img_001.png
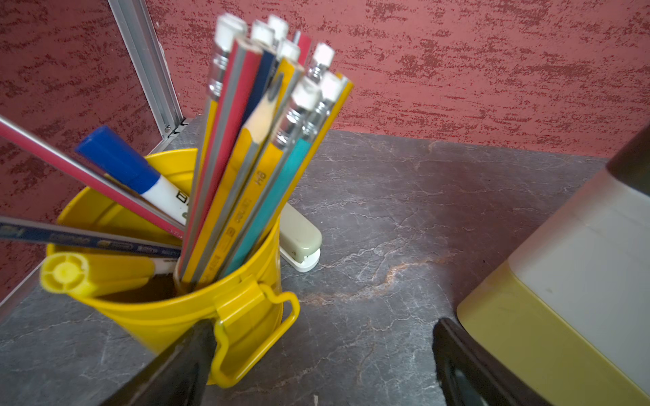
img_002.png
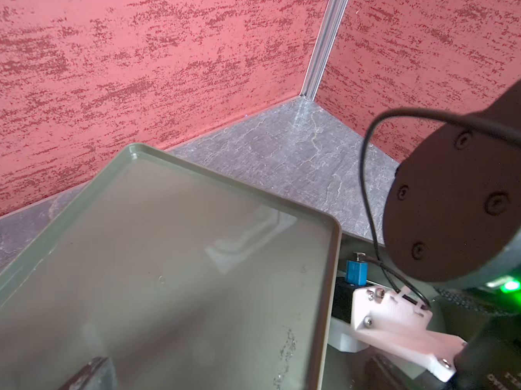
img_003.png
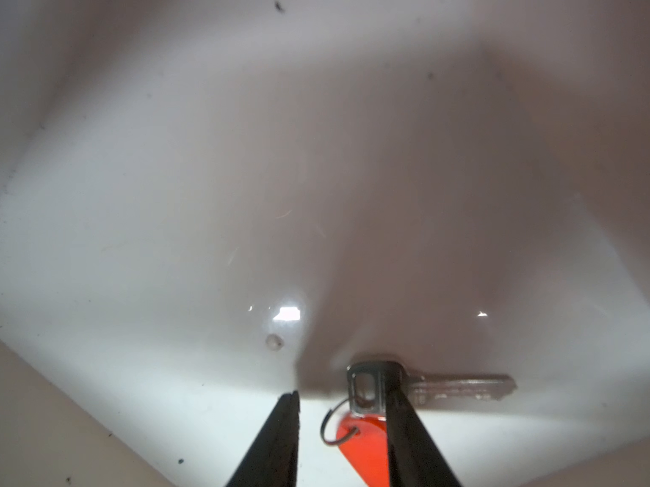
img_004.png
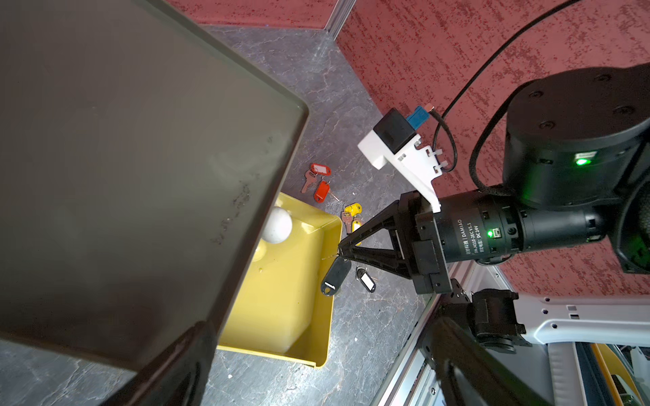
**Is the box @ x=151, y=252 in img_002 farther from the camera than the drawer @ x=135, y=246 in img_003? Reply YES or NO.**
YES

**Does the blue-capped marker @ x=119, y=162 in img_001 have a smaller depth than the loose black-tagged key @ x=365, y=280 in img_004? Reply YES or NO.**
YES

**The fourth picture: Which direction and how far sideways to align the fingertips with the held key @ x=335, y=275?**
right by 1.5 centimetres

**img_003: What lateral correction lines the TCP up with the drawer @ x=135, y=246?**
left by 6.6 centimetres

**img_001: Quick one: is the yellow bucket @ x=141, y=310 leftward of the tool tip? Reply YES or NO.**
YES

